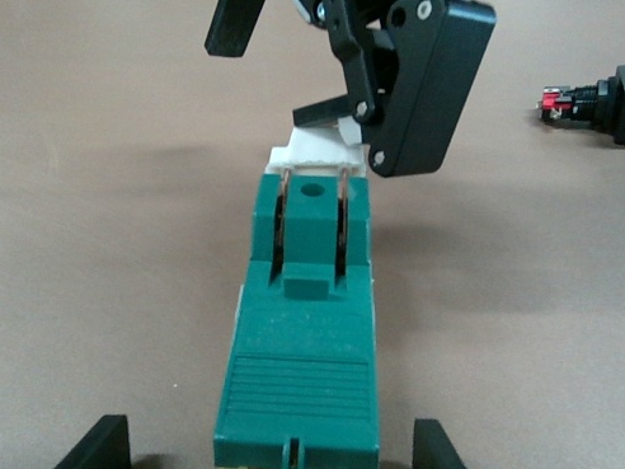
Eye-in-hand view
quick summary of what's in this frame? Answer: A green knife-switch-like device with a white base sits on a tan surface with a black mechanical gripper at its far end, a small black and red component off to the right, and two black fingertips at the bottom edge.
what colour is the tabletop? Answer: The tabletop is a tan, brownish beige.
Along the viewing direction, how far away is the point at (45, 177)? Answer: 27.5 centimetres
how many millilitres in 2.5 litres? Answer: 2500 mL
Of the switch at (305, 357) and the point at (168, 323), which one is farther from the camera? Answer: The point at (168, 323)
